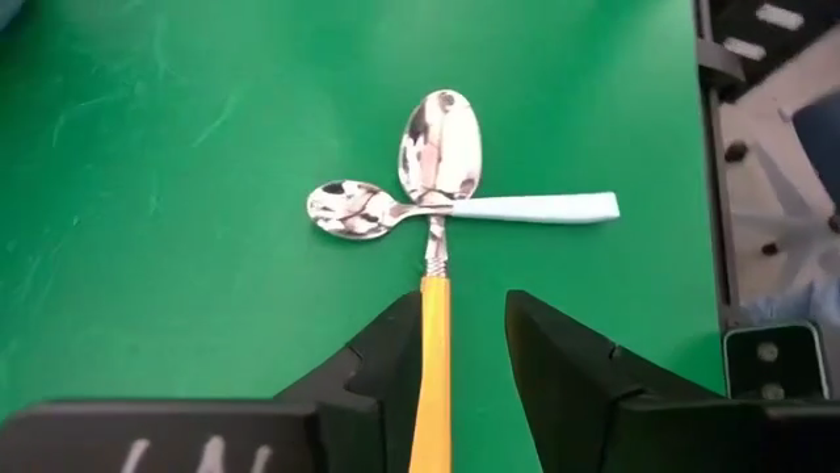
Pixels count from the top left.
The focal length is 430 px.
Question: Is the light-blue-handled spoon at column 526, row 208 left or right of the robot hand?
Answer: right

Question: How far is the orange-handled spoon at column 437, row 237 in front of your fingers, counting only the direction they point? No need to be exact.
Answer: 10 centimetres

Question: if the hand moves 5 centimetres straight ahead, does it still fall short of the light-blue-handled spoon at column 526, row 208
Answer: yes

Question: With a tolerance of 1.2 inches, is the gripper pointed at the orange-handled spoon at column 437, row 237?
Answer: yes

